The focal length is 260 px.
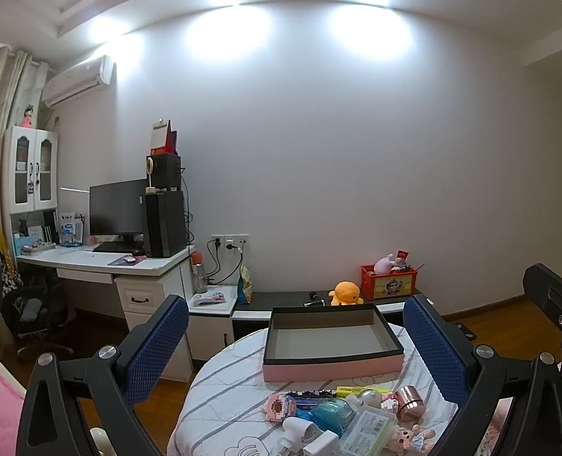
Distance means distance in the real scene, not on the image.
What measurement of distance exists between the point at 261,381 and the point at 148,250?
1.148m

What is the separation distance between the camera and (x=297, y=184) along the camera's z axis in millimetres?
1598

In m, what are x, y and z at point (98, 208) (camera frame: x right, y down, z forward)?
(-1.288, -0.127, 1.497)

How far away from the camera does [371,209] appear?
1605mm

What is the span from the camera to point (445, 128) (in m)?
1.510

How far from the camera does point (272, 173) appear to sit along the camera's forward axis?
1.593 metres

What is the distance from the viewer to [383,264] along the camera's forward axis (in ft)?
4.863

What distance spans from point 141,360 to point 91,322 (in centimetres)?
254.2

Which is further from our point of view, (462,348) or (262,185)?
(262,185)

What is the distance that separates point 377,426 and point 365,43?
80.65 inches

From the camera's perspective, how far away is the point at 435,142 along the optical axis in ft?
5.017

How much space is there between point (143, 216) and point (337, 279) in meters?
1.258

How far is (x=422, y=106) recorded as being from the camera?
58.93 inches

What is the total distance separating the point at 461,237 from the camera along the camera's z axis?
5.275 ft

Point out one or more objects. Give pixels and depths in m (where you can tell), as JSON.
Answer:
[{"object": "white plug adapter", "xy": [319, 447]}, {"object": "white striped cloth", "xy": [216, 398], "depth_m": 0.390}, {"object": "green label", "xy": [367, 434], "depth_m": 0.252}, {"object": "small doll", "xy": [413, 438]}, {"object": "copper-coloured round tin", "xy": [410, 402], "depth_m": 0.305}]

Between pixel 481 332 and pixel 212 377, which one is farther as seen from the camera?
pixel 481 332

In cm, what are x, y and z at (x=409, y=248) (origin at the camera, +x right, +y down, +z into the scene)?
(88.5, 14.8, 163.0)

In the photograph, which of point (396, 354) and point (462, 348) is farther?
point (396, 354)
